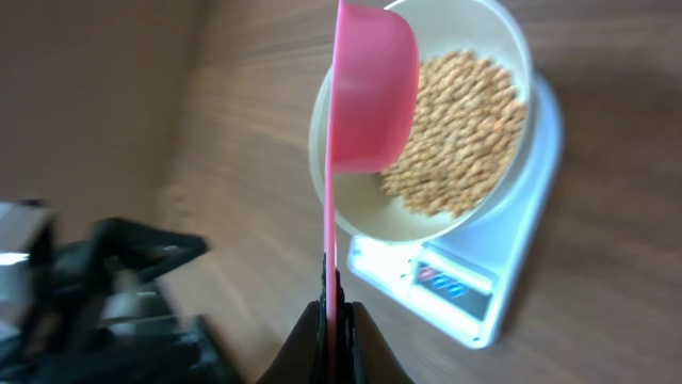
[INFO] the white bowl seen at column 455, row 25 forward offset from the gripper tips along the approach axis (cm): 18.5
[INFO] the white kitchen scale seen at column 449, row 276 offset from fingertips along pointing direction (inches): 6.0
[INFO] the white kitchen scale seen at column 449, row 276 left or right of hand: right
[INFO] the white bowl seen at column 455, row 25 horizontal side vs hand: right
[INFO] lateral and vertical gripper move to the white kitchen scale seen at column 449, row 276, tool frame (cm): right 8.9, then down 10.6
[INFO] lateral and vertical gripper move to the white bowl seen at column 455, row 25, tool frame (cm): right 7.8, then up 7.7
